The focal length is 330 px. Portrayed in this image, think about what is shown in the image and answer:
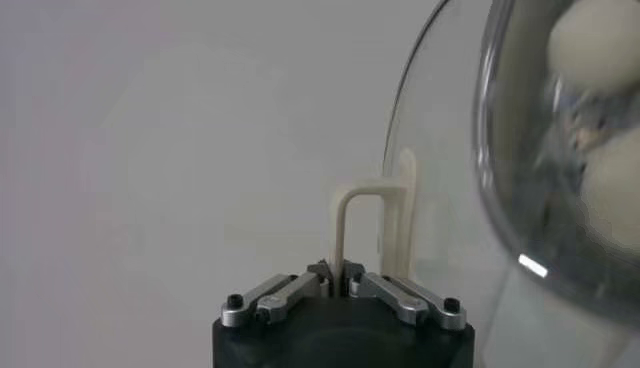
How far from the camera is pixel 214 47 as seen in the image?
0.464m

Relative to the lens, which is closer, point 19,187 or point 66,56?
point 66,56

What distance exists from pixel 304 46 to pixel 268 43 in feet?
0.168

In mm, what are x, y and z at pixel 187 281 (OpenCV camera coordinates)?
(-246, 177, 600)

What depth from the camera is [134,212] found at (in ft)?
1.777

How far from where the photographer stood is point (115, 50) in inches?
17.88

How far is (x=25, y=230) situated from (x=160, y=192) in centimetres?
24.5

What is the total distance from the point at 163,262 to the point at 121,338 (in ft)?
0.651

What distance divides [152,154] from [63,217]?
0.650 ft

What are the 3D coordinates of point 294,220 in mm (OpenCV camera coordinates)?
(-46, 60, 564)

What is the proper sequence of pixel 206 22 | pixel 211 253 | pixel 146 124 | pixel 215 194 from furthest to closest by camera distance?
pixel 211 253, pixel 215 194, pixel 146 124, pixel 206 22

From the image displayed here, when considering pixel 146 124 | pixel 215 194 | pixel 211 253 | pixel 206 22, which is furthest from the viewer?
pixel 211 253

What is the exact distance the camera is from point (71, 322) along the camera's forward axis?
2.018 ft

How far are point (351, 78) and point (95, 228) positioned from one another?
1.598ft

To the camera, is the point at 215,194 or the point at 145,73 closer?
the point at 145,73

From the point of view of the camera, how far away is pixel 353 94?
0.495 m

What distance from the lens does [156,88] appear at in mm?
477

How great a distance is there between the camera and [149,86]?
475 millimetres

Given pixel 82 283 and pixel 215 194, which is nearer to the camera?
pixel 215 194

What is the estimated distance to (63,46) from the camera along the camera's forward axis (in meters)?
0.454

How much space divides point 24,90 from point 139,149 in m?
0.175

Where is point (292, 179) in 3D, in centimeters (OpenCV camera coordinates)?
(-4.8, -0.9, 54.0)

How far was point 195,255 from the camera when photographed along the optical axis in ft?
1.914
